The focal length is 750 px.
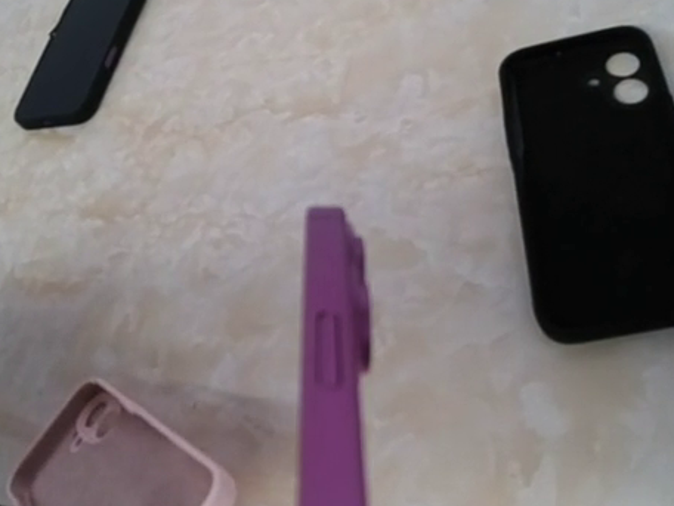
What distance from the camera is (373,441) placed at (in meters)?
0.31

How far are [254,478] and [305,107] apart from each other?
0.20m

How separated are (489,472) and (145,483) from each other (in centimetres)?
14.3

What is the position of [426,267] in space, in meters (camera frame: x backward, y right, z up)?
(-0.341, 0.041, -0.006)

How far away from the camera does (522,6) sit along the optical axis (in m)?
0.39

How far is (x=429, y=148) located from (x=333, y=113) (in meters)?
0.06

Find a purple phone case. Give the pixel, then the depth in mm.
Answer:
(328, 401), 95 mm

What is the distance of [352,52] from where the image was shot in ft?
1.38

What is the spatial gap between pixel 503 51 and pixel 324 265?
0.29 m

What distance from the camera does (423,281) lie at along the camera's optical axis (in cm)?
33.9

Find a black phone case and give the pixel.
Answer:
(608, 187)

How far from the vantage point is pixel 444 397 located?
0.31m

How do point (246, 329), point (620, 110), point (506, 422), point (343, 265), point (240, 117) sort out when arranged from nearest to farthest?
point (343, 265) < point (506, 422) < point (620, 110) < point (246, 329) < point (240, 117)

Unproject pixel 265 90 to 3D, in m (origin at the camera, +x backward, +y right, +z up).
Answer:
(-0.435, -0.042, 0.095)

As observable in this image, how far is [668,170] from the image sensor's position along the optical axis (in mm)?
306

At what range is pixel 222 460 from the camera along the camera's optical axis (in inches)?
13.24

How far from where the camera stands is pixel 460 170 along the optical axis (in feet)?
1.17

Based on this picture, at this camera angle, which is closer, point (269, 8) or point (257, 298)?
point (257, 298)

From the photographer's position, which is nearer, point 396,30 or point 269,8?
point 396,30
